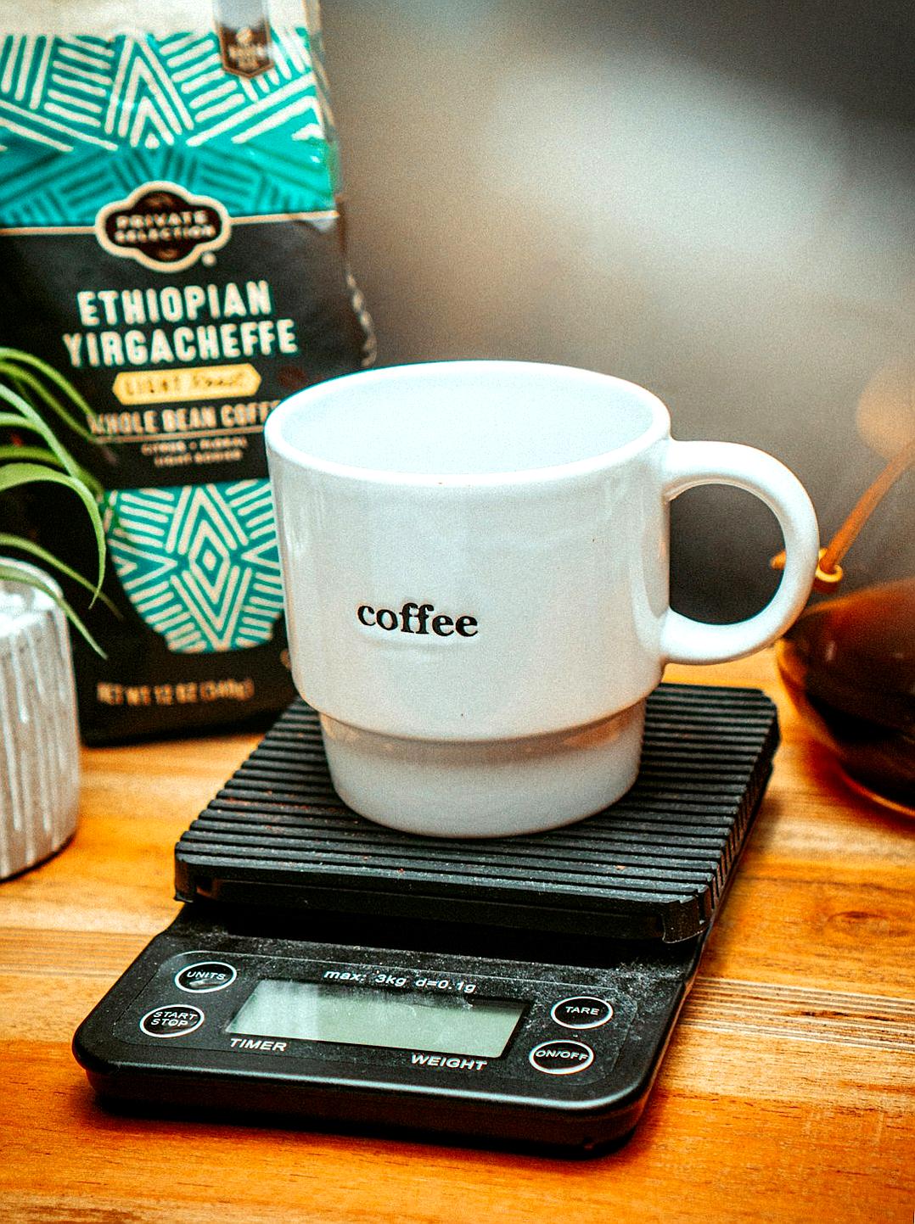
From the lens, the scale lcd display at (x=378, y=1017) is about 42.3 cm away.
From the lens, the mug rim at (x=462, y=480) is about 41.5 cm away.
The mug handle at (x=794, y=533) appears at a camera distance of 44.0 cm.
